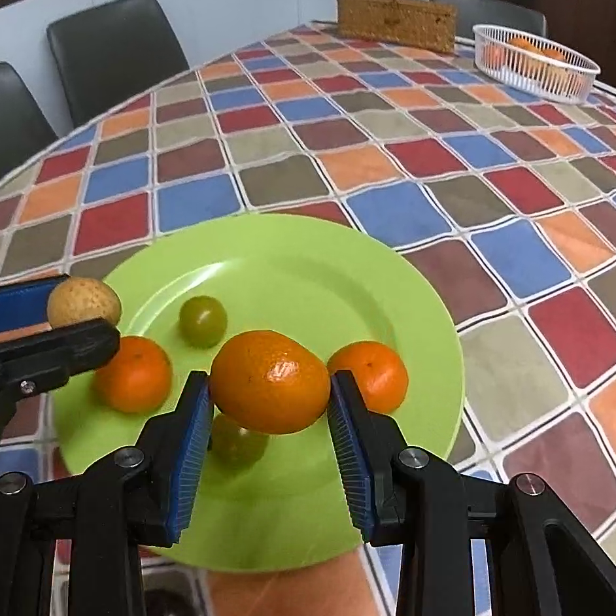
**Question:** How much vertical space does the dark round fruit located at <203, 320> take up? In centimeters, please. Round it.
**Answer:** 3

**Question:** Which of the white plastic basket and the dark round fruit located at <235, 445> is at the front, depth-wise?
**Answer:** dark round fruit

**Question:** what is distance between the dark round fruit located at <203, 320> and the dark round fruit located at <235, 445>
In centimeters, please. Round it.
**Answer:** 7

